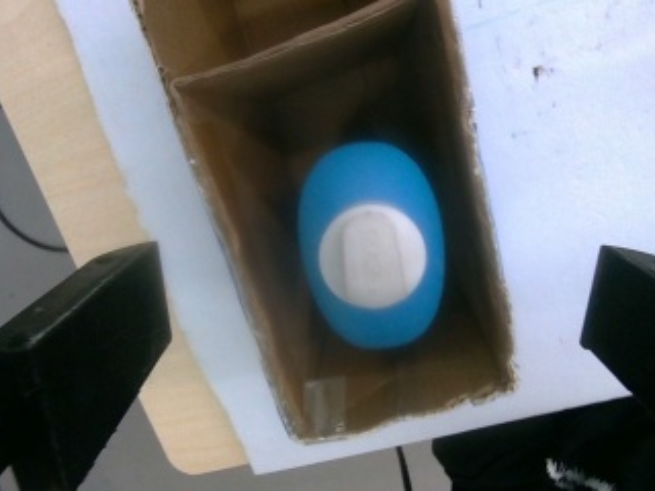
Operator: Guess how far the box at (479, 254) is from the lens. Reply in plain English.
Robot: About 171 mm from the camera.
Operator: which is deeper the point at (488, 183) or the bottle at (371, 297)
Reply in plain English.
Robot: The point at (488, 183) is farther.
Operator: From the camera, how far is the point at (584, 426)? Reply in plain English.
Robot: 386 mm from the camera.
